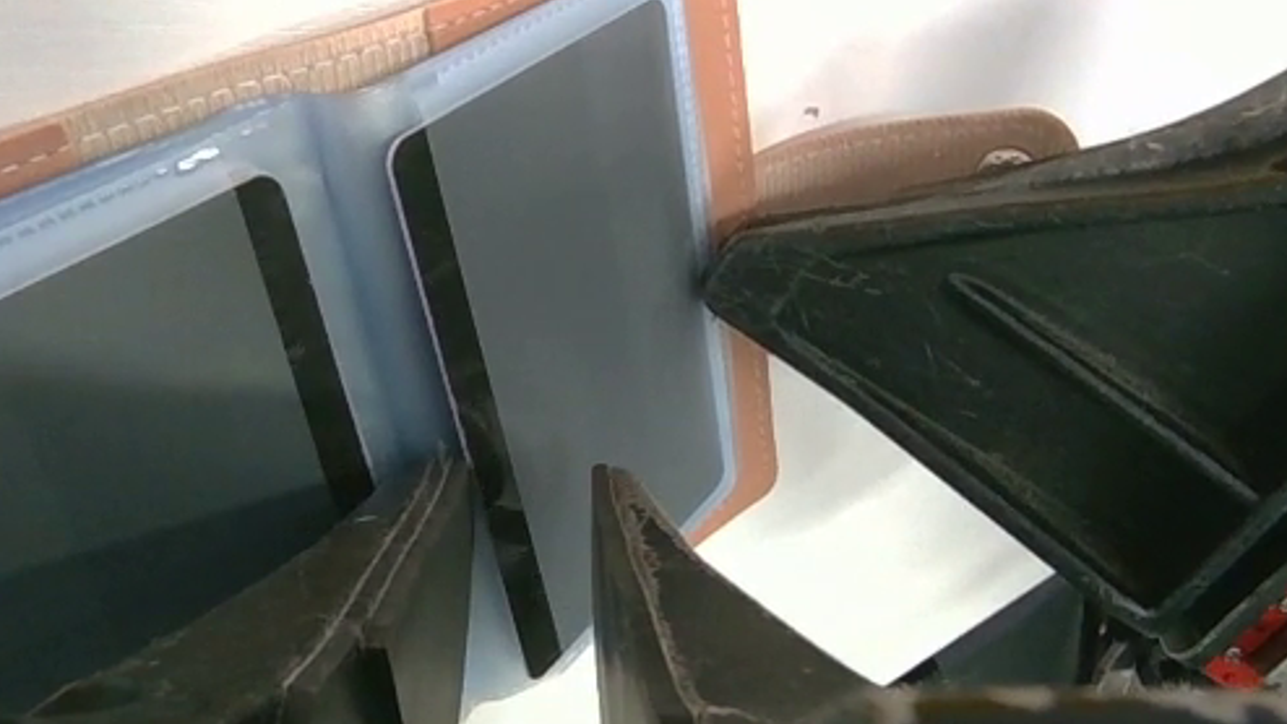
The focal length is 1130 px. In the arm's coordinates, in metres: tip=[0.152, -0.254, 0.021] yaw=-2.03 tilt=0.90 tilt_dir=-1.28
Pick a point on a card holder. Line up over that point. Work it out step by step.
Card holder: at (196, 149)
Spot straight below the gripper: (480, 460)
Offset right in the image ≈ -0.035 m
Offset up in the image ≈ 0.046 m
Image right, in the arm's axes = (cos(yaw), sin(yaw)) = (cos(-2.03), sin(-2.03)) = (-0.443, -0.896)
Image up, in the arm's axes = (-sin(yaw), cos(yaw)) = (0.896, -0.443)
Move = offset right · image right + offset up · image up = -0.035 · (-0.443, -0.896) + 0.046 · (0.896, -0.443) = (0.057, 0.011) m
Target = tip + move = (0.152, -0.254) + (0.057, 0.011) = (0.209, -0.243) m
Distance to move = √(0.057² + 0.011²) = 0.058 m
Lined up before moving (within 0.02 m)? 0.058 ≥ 0.02, so no
